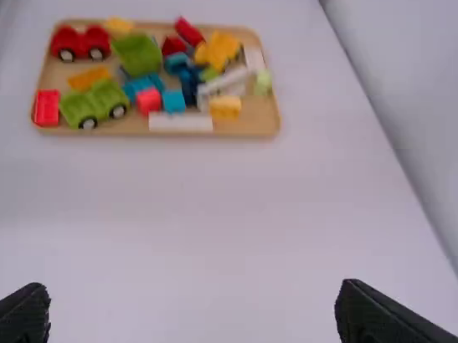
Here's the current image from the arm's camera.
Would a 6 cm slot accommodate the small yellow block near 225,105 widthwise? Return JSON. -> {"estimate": true}
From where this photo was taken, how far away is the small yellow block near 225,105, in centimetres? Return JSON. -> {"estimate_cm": 49.2}
